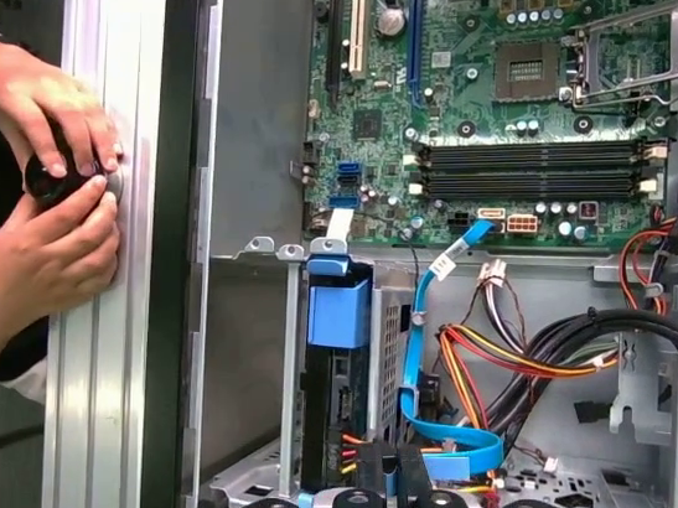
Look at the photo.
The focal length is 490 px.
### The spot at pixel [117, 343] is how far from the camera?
45.2 centimeters.

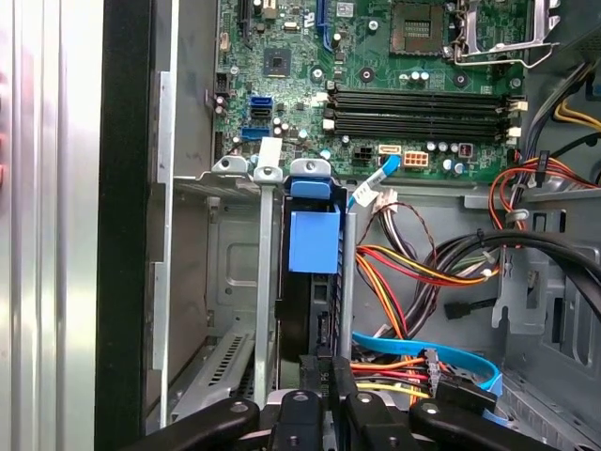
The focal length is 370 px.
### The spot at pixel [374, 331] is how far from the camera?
31.4 centimeters.

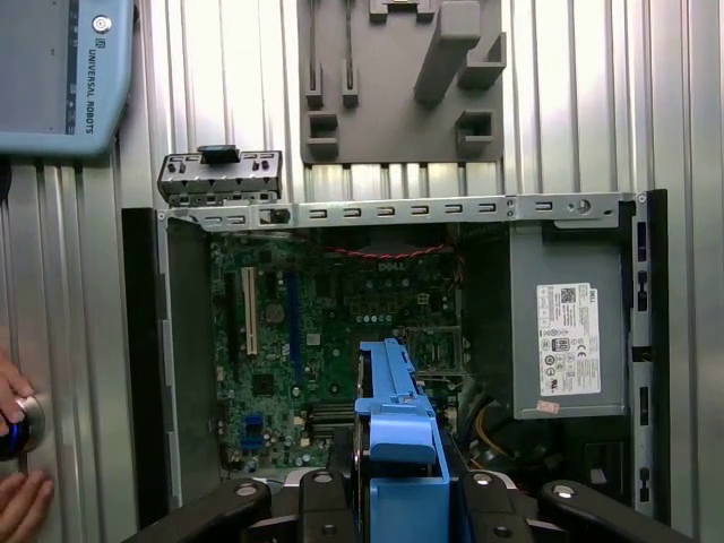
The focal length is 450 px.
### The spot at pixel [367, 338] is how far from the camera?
45.0 centimeters.

